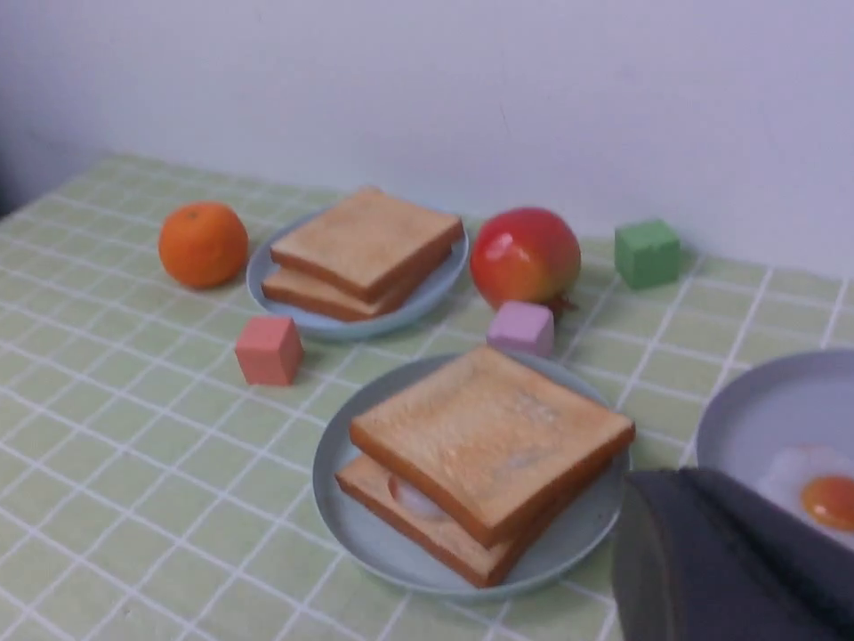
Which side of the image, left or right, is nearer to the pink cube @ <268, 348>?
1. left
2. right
1
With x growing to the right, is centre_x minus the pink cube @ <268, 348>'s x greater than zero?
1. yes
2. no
1
